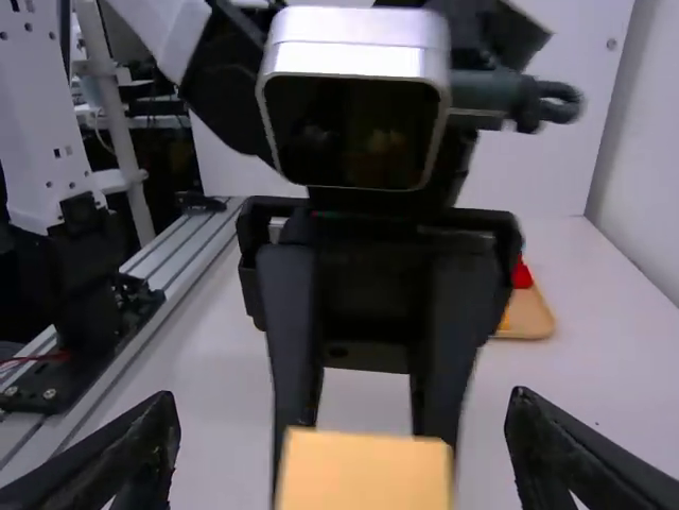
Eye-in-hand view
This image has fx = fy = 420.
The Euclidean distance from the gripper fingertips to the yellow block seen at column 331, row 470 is 0.6in.
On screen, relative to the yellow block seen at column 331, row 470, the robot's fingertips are higher.
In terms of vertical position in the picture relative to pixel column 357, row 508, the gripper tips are further up.
